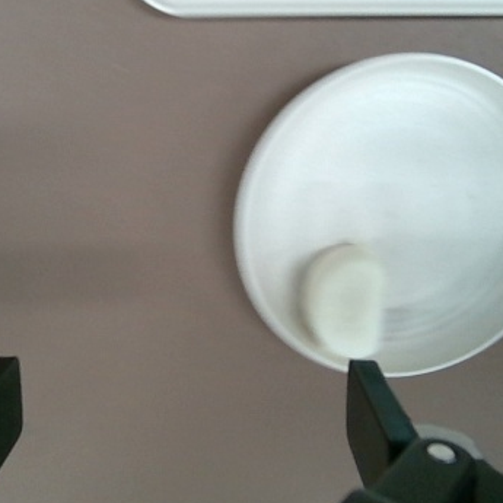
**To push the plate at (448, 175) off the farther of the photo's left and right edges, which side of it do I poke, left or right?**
right

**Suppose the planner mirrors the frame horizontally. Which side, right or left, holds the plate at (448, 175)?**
left

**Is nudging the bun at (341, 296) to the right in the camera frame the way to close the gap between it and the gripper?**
no

